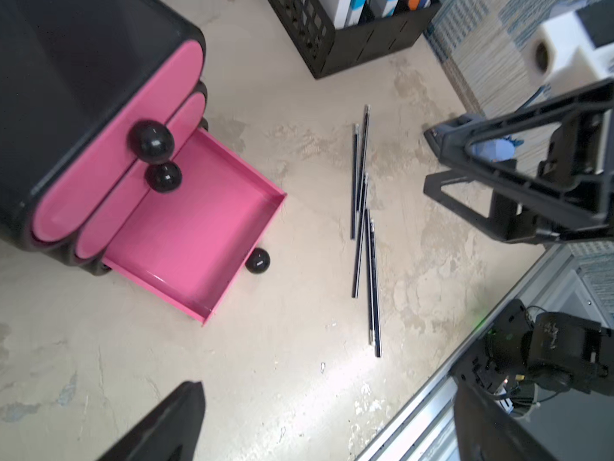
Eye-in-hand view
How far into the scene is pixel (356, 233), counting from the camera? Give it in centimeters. 42.9
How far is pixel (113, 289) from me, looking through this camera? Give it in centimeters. 33.1
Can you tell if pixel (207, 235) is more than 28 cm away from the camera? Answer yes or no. Yes.
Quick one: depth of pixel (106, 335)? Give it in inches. 12.5
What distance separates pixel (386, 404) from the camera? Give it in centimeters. 37.6
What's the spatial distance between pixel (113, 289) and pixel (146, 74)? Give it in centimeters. 22.3
